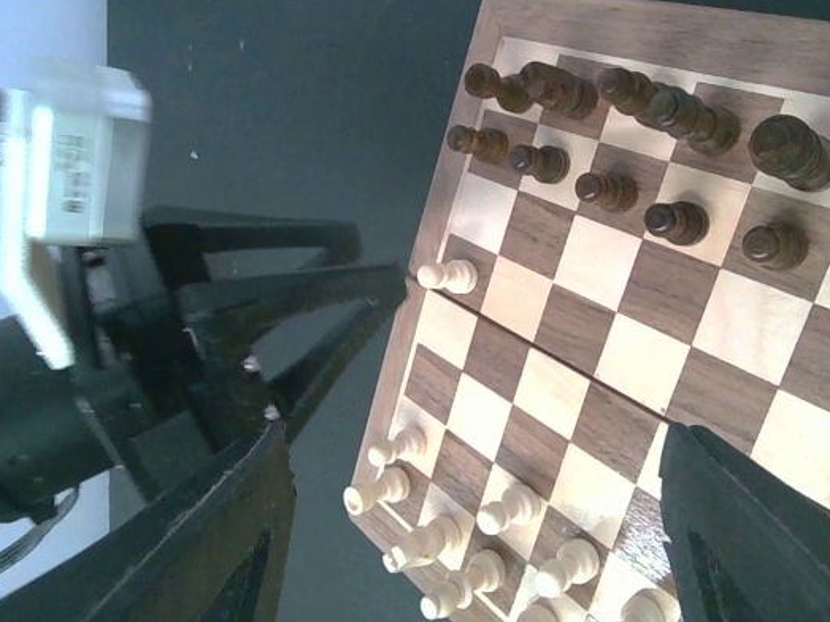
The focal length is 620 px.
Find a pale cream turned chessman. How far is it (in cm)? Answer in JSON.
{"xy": [456, 278], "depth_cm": 28.6}
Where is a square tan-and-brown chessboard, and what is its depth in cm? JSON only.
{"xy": [597, 334], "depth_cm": 24.3}
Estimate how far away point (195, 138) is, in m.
0.520
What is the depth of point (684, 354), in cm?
22.0
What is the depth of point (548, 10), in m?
0.262
